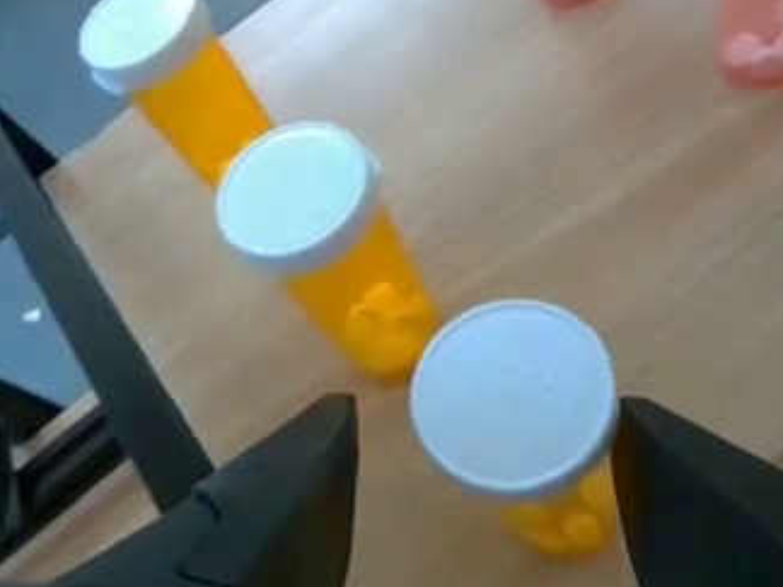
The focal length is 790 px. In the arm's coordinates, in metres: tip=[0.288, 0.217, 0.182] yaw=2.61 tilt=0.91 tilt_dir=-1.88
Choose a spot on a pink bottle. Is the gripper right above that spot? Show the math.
Pink bottle: at (769, 1)
Going straight down, the gripper lands at: (500, 435)
Error right in the image ≈ 0.059 m
Error up in the image ≈ 0.102 m
Image right, in the arm's axes = (cos(yaw), sin(yaw)) = (cos(2.61), sin(2.61)) = (-0.862, 0.507)
Image up, in the arm's axes = (-sin(yaw), cos(yaw)) = (-0.507, -0.862)
Move = error right · image right + error up · image up = 0.059 · (-0.862, 0.507) + 0.102 · (-0.507, -0.862) = (-0.103, -0.058) m
Goal = tip + move = (0.288, 0.217) + (-0.103, -0.058) = (0.185, 0.159) m
Length of the move = √((-0.103)² + (-0.058)²) = 0.118 m
Lined up (within 0.02 m)? 0.118 ≥ 0.02, so no
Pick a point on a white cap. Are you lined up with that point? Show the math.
White cap: at (146, 30)
Going straight down, the gripper lands at: (500, 435)
Error right in the image ≈ -0.064 m
Error up in the image ≈ 0.085 m
Image right, in the arm's axes = (cos(yaw), sin(yaw)) = (cos(2.61), sin(2.61)) = (-0.862, 0.507)
Image up, in the arm's axes = (-sin(yaw), cos(yaw)) = (-0.507, -0.862)
Move = error right · image right + error up · image up = -0.064 · (-0.862, 0.507) + 0.085 · (-0.507, -0.862) = (0.012, -0.106) m
Goal = tip + move = (0.288, 0.217) + (0.012, -0.106) = (0.300, 0.111) m
Length of the move = √(0.012² + (-0.106)²) = 0.107 m
Lined up (within 0.02 m)? 0.107 ≥ 0.02, so no
